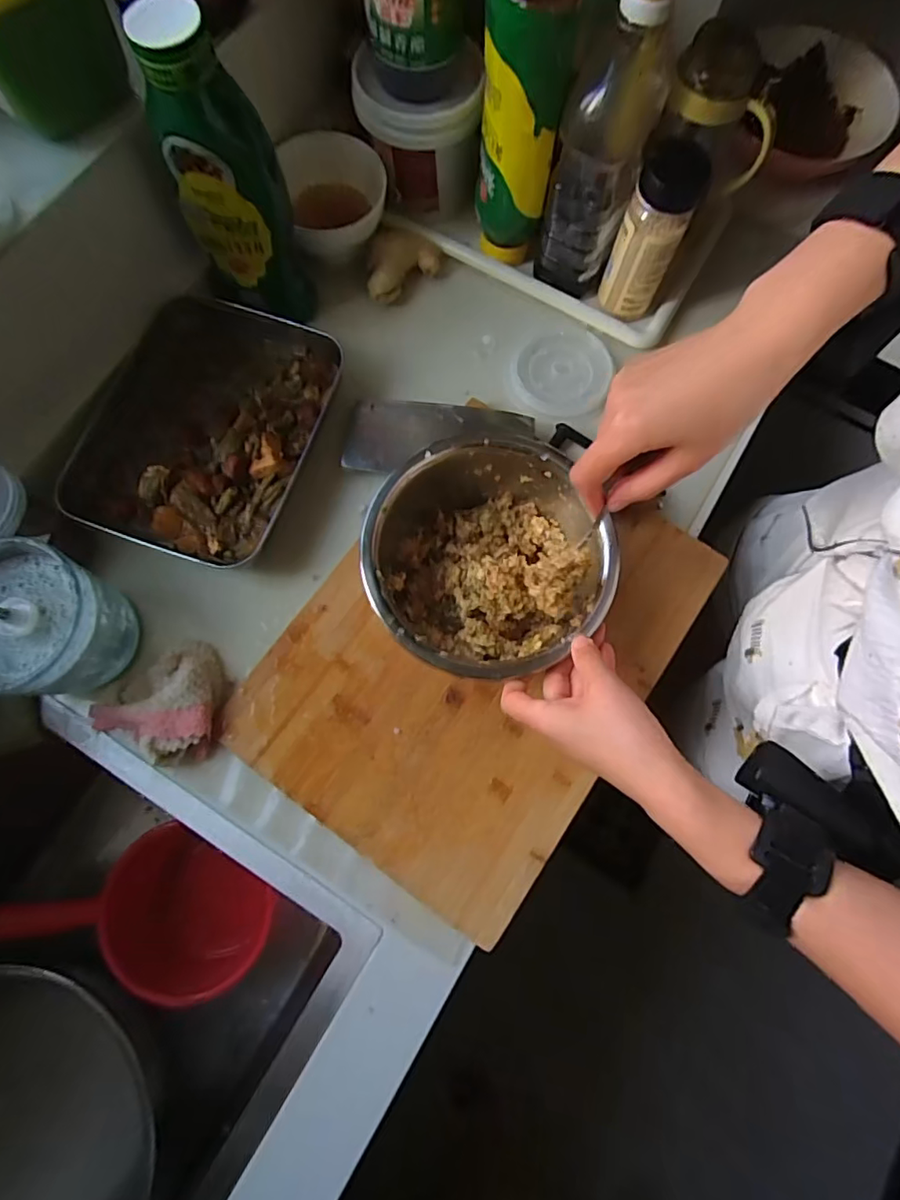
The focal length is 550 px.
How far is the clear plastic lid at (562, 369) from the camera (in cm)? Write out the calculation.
Opposite edges: (511, 373), (614, 373)
Actual size ≈ 10.8 cm
Size in the image = 614 - 511 = 103 px
Distance = focal length · actual size / size in the image = 550 · 10.8 / 103 = 57.7 cm
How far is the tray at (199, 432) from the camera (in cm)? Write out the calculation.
Opposite edges: (253, 310), (146, 548)
Actual size ≈ 25.3 cm
Size in the image = √((253 - 146)² + (548 - 310)²) = 261 px
Distance = focal length · actual size / size in the image = 550 · 25.3 / 261 = 53.3 cm
